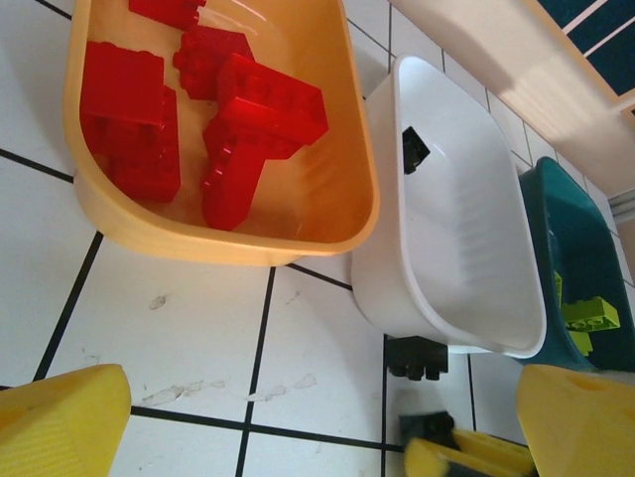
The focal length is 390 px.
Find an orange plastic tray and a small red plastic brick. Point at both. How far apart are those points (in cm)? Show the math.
Orange plastic tray: at (316, 203), depth: about 27.1 cm
Small red plastic brick: at (208, 47), depth: about 23.7 cm
Difference across the image: about 11.2 cm
Depth difference = 27.1 - 23.7 = 3.4 cm
Distance = sqrt(difference across the image^2 + depth difference^2) = sqrt(11.2^2 + 3.4^2) = 11.7 cm
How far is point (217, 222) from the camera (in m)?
0.22
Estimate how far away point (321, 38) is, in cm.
29.5
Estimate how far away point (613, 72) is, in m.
0.56
